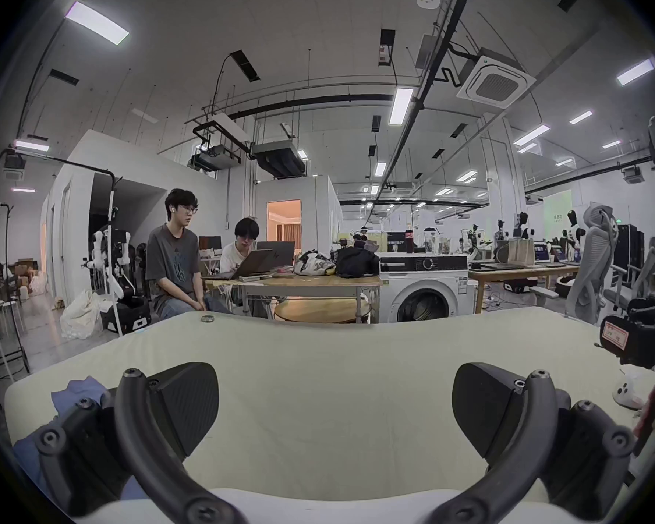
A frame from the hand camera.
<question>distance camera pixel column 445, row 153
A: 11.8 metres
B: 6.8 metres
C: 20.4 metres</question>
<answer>B</answer>
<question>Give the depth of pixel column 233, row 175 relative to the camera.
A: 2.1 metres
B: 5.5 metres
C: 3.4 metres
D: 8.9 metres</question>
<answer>B</answer>
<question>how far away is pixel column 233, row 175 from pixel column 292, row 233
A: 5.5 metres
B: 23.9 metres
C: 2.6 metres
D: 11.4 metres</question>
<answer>C</answer>
